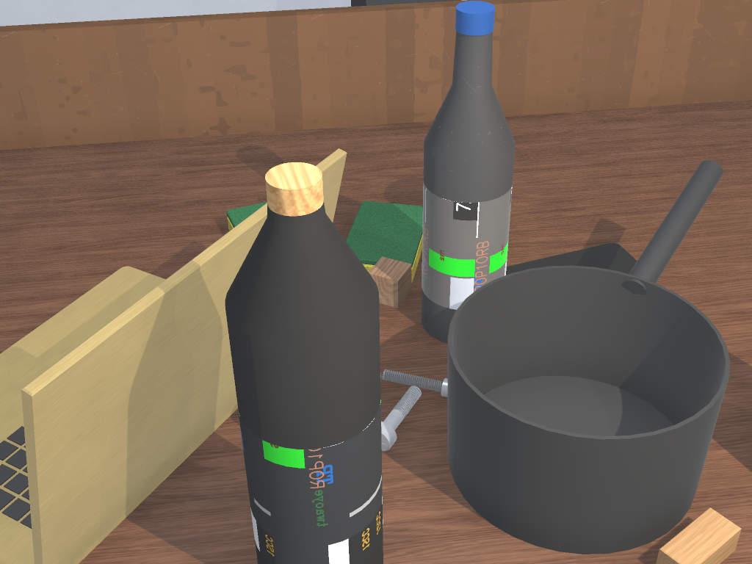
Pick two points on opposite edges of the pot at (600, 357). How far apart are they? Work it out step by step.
True span ≈ 19.9 cm
Edges: (448, 357), (728, 357)
Apparent span = 728 - 448 = 280 px
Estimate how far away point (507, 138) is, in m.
0.800
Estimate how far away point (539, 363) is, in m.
0.843
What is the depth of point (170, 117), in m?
1.231
